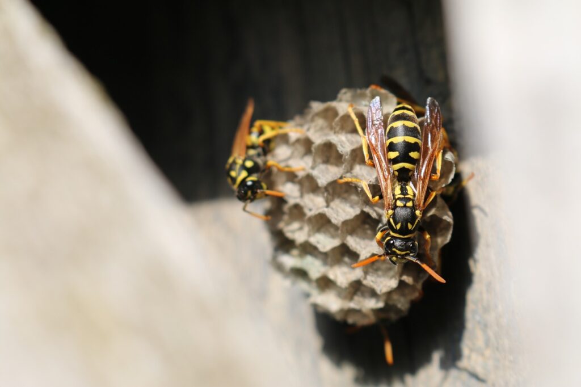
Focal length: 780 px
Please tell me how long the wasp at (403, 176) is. Around 15 mm
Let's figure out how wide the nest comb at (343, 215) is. Around 24 mm
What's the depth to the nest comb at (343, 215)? Around 80 mm
